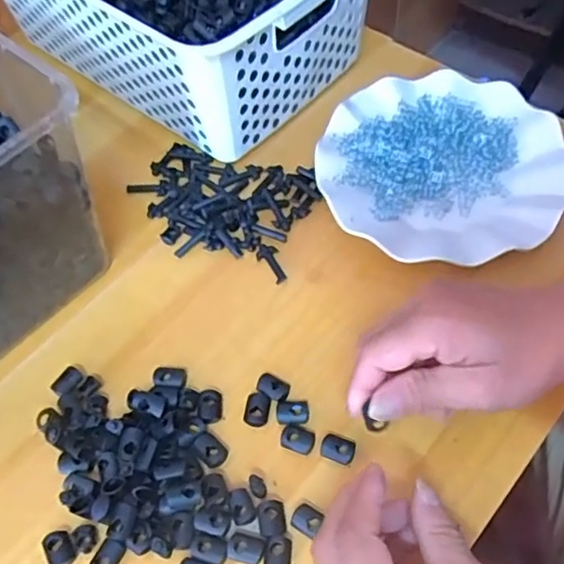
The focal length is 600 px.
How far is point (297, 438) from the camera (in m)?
0.370
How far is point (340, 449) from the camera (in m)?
0.367
